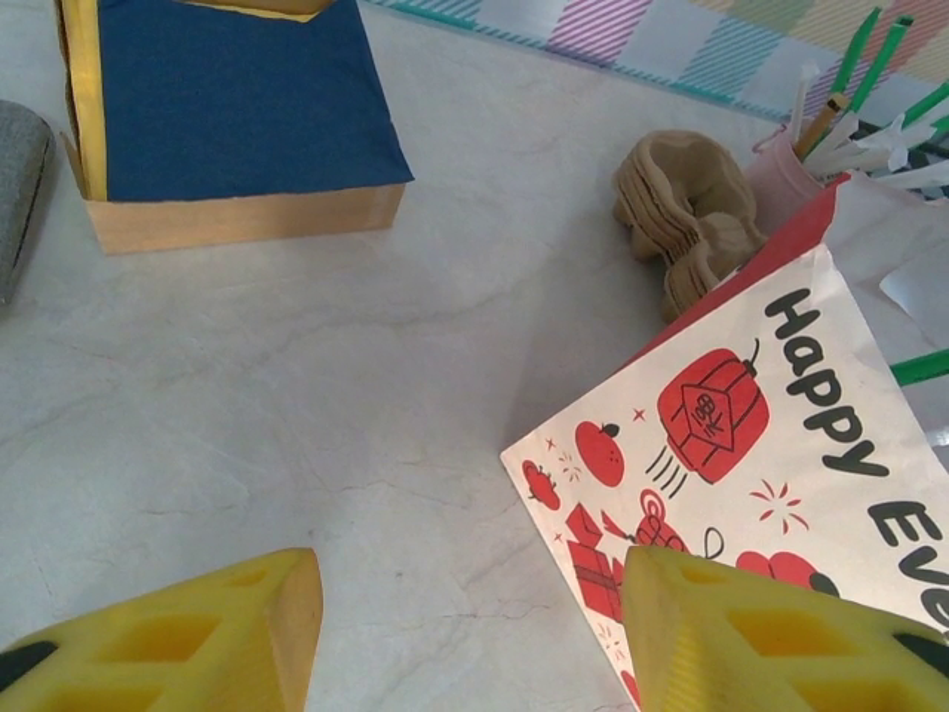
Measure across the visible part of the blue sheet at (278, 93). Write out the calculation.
Actual size ≈ 19.7 cm
Edge pixels: (104, 102), (381, 88)
Apparent size = √((381 - 104)² + (102 - 88)²) = 277 px
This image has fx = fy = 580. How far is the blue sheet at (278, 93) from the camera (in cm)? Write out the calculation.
Distance from the camera = focal length × actual size / apparent size = 580 × 19.7 / 277 = 41.2 cm
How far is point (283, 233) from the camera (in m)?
0.428
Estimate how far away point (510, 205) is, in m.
0.523
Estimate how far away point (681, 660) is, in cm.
7.1
